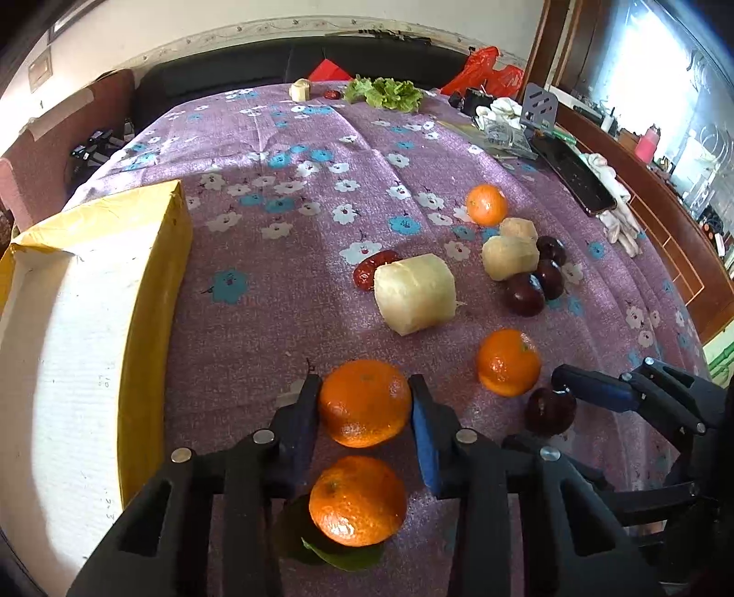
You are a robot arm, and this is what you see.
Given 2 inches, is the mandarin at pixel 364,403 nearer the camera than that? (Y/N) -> N
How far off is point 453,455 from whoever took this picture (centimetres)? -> Looks like 7.1 centimetres.
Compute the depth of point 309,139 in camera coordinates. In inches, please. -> 10.7 inches or so.
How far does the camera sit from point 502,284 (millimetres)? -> Around 179 millimetres.
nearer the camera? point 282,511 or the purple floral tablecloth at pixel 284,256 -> Going with point 282,511.
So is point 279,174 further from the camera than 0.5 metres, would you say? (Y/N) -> N
